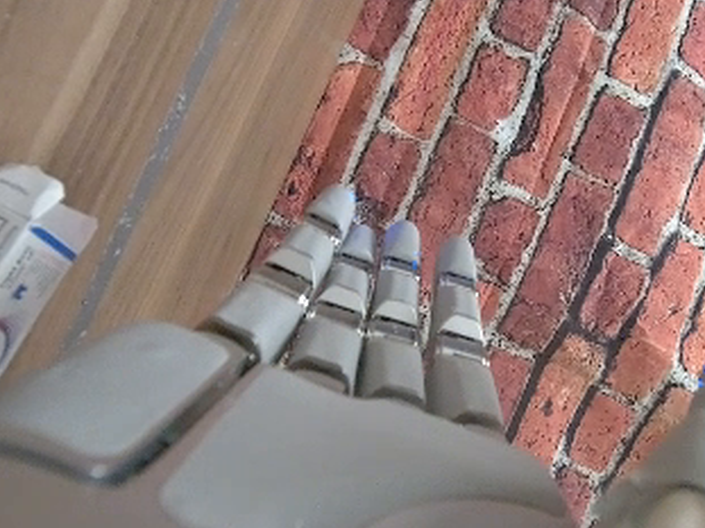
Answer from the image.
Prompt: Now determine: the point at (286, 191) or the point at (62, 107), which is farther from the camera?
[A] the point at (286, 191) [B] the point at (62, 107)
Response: [A]

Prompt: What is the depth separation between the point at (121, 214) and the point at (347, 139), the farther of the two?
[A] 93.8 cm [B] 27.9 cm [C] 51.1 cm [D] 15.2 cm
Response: [B]

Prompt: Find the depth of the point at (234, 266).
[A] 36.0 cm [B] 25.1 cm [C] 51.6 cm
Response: [C]

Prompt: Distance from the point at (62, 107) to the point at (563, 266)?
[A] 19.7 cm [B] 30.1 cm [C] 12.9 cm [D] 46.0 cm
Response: [D]

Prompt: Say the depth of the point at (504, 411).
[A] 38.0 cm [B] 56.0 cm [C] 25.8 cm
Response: [B]

